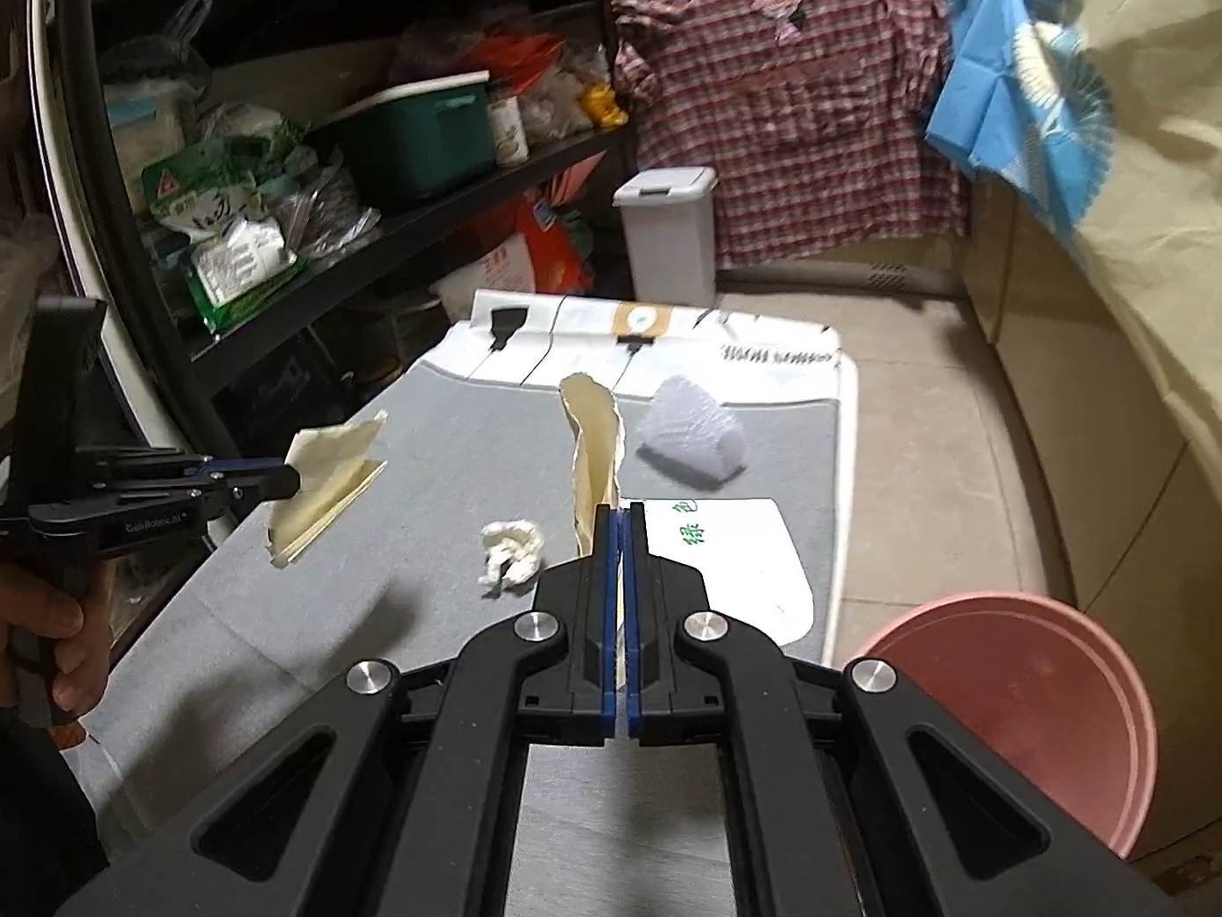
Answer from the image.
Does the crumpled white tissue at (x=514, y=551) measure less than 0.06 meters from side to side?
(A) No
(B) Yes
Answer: (B)
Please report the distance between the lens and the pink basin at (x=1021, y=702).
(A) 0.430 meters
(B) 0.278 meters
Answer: (B)
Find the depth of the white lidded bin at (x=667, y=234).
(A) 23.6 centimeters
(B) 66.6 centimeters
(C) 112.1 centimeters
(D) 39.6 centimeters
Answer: (C)
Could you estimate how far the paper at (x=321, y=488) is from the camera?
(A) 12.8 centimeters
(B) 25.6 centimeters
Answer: (B)
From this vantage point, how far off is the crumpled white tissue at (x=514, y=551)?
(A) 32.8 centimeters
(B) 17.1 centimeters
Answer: (A)
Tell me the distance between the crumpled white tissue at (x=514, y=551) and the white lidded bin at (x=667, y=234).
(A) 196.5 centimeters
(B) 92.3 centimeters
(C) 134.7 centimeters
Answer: (B)
